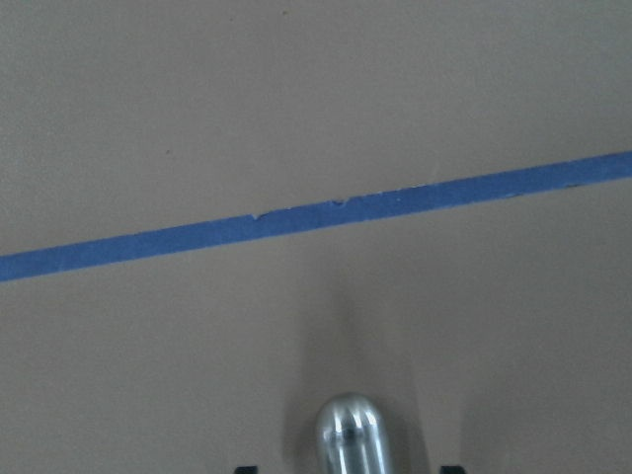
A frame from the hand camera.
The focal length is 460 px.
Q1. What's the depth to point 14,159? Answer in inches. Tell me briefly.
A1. From the lens, point 14,159 is about 7.1 inches away.

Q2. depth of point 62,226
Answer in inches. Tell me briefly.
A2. Point 62,226 has a depth from the camera of 6.9 inches.

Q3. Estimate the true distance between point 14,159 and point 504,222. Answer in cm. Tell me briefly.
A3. The distance separating point 14,159 and point 504,222 is roughly 19.1 centimeters.

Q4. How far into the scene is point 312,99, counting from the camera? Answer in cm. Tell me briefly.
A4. The depth of point 312,99 is 17.9 centimeters.

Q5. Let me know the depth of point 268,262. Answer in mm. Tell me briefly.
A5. The depth of point 268,262 is 173 millimeters.

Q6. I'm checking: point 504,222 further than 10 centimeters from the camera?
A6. Yep.

